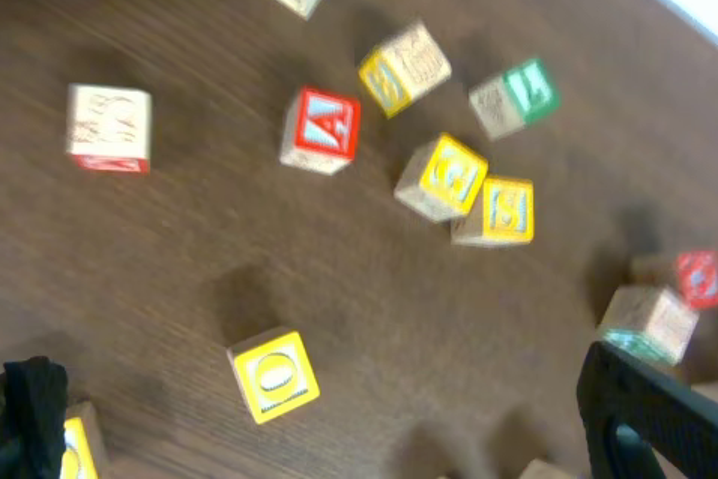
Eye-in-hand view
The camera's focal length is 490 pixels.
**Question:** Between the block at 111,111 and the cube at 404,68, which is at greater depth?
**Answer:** the cube

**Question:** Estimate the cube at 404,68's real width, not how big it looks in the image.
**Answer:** I'd put it at 4.3 cm.

